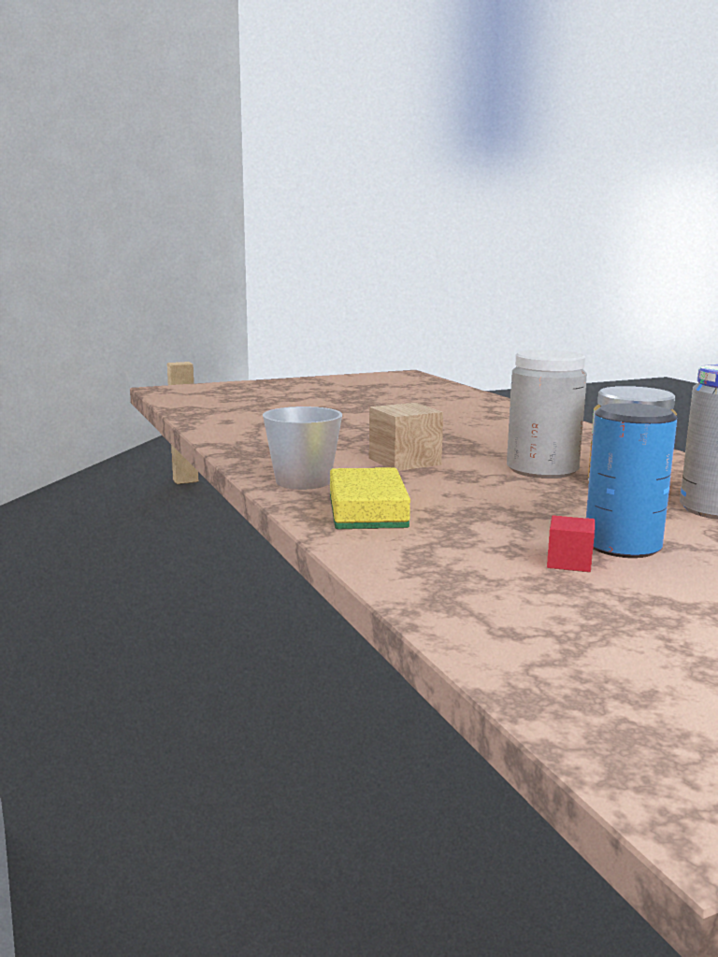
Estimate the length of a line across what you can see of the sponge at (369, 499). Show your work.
Actual size ≈ 7.2 cm
Edge pixels: (331, 499), (409, 499)
Size in the image = 409 - 331 = 78 px
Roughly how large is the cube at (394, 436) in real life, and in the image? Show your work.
Actual size ≈ 8.6 cm
Edge pixels: (369, 436), (441, 436)
Size in the image = 441 - 369 = 72 px
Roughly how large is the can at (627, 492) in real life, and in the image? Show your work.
Actual size ≈ 12.9 cm
Edge pixels: (620, 556), (637, 404)
Size in the image = √((637 - 620)² + (556 - 404)²) = 153 px
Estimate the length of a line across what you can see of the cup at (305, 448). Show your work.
Actual size ≈ 7.0 cm
Edge pixels: (269, 448), (336, 448)
Size in the image = 336 - 269 = 67 px
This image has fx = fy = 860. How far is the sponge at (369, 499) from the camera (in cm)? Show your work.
Depth = focal length · actual size / size in the image = 860 · 7.2 / 78 = 79.4 cm
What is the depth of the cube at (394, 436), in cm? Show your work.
Depth = focal length · actual size / size in the image = 860 · 8.6 / 72 = 102.7 cm
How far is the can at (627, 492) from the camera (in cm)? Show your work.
Depth = focal length · actual size / size in the image = 860 · 12.9 / 153 = 72.5 cm
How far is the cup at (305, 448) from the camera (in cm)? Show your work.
Depth = focal length · actual size / size in the image = 860 · 7.0 / 67 = 89.9 cm
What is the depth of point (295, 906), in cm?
143.8
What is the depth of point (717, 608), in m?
0.632
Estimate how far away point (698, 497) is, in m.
0.830
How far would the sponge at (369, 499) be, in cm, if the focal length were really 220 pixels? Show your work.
Depth = focal length · actual size / size in the image = 220 · 7.2 / 78 = 20.3 cm
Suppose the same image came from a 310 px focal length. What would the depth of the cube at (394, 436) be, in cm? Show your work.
Depth = focal length · actual size / size in the image = 310 · 8.6 / 72 = 37.0 cm
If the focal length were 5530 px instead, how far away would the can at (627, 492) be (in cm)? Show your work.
Depth = focal length · actual size / size in the image = 5530 · 12.9 / 153 = 466.3 cm
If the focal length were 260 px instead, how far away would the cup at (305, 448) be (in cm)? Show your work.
Depth = focal length · actual size / size in the image = 260 · 7.0 / 67 = 27.2 cm
